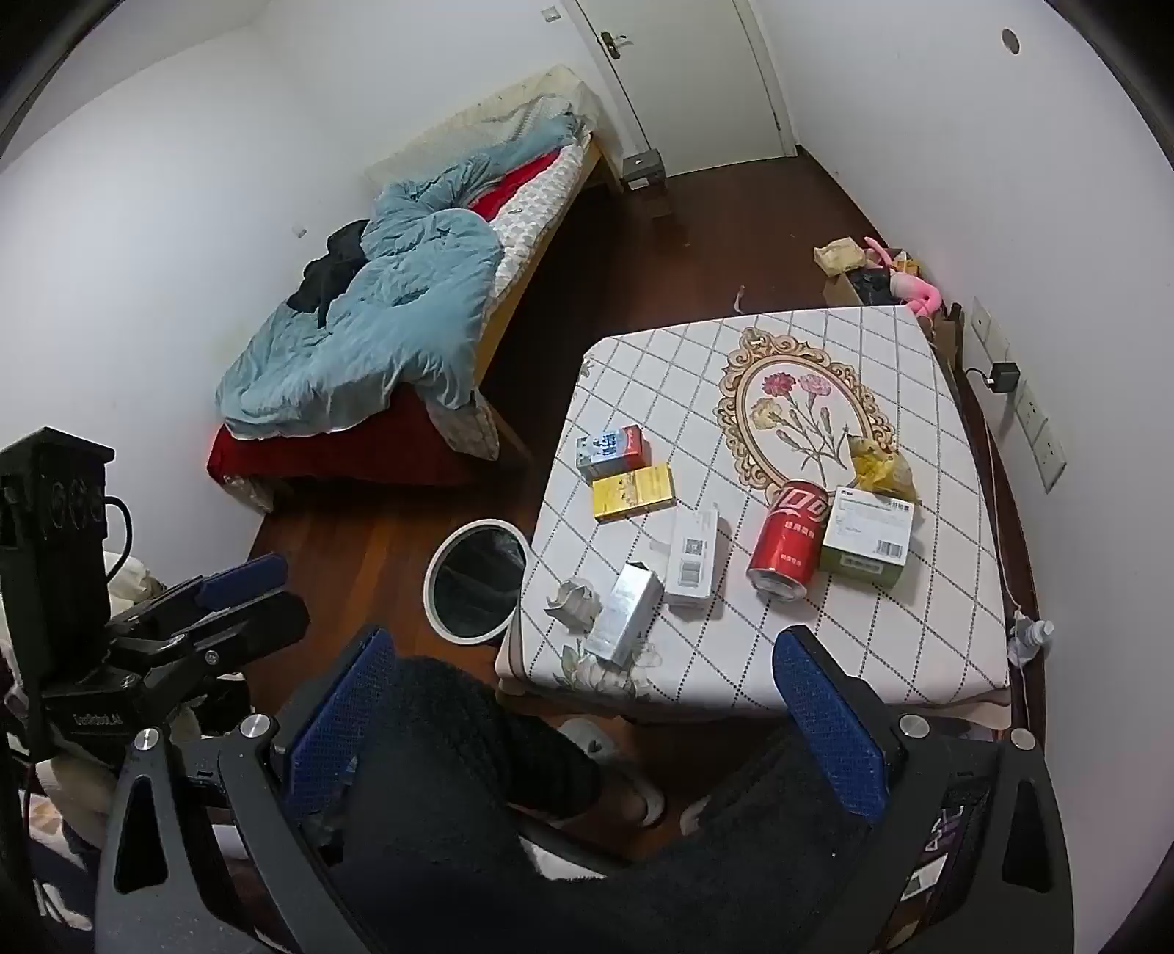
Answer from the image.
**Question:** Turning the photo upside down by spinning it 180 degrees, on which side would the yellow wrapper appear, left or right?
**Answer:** Left

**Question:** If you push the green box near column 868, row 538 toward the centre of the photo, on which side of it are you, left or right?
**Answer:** Right

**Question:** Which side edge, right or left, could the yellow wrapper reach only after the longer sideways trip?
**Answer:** Left

